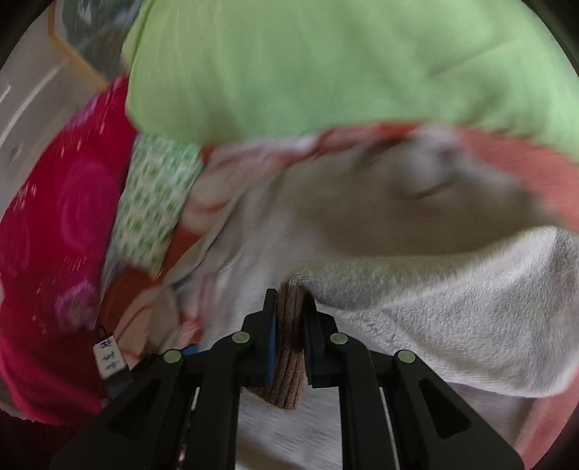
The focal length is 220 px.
The camera's distance to the surface at (317, 380) comes out to 0.066 m.
The camera's distance to the surface at (338, 77) comes out to 0.222 m.
The camera's distance to the surface at (369, 95) comes out to 0.230 m.
The camera's distance to the surface at (368, 417) comes out to 0.042 m.
The camera's distance to the surface at (208, 102) comes out to 0.315 m.
The camera's distance to the surface at (333, 337) comes out to 0.079 m.
The camera's distance to the surface at (139, 200) comes out to 0.439 m.
The 3D distance between the surface at (338, 77) and the surface at (139, 200) comes to 0.482 m.
